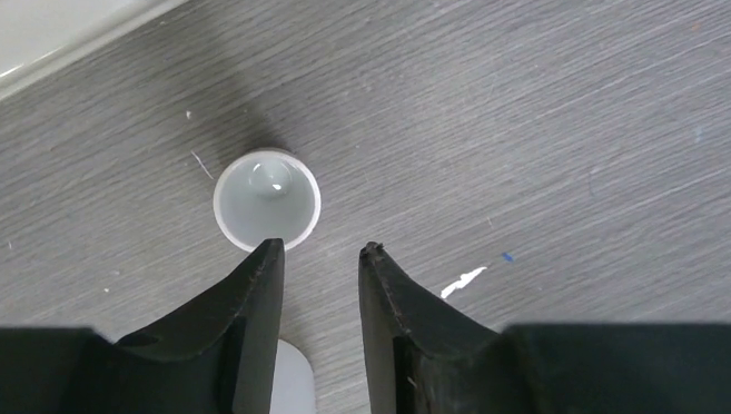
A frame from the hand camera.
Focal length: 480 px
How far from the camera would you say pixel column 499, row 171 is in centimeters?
24.9 cm

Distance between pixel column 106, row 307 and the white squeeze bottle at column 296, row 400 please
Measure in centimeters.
11.1 cm

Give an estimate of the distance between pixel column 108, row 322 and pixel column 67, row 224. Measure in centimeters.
5.8 cm

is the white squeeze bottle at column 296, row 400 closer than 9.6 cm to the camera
nope

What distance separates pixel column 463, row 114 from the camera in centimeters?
23.6 cm

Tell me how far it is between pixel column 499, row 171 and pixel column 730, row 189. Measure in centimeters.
13.0 cm

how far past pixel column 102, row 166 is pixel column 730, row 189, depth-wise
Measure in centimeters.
5.1 cm

